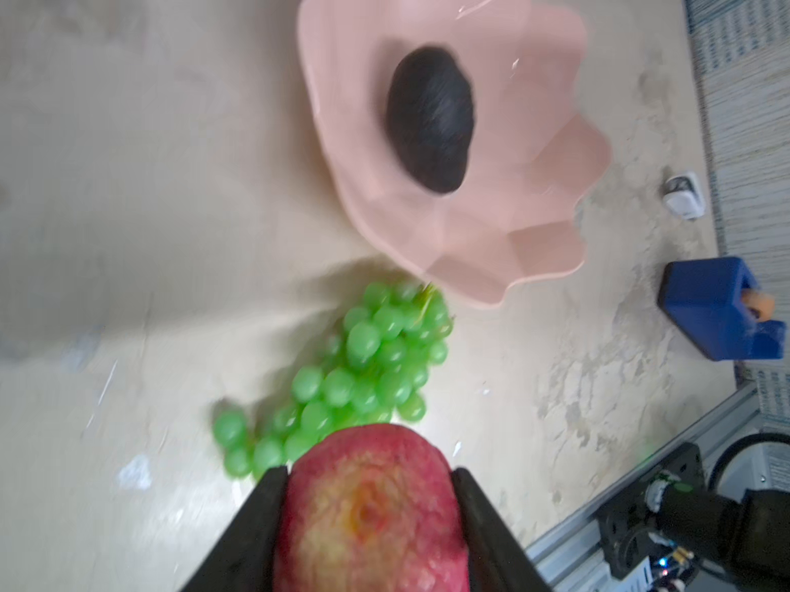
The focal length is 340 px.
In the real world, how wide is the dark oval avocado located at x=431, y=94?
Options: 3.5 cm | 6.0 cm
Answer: 6.0 cm
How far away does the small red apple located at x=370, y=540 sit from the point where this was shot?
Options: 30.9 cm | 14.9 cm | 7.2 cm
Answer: 7.2 cm
